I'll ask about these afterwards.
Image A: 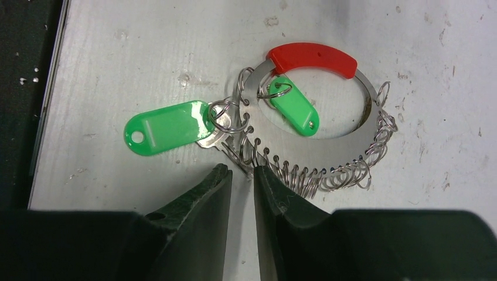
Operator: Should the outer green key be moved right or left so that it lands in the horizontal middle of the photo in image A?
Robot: right
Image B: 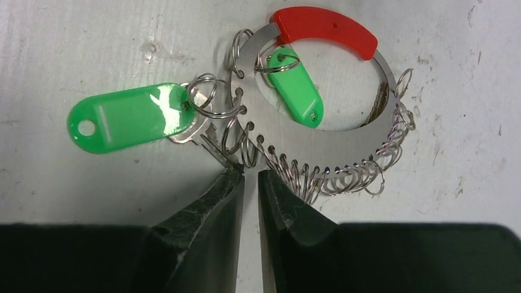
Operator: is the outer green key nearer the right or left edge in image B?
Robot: left
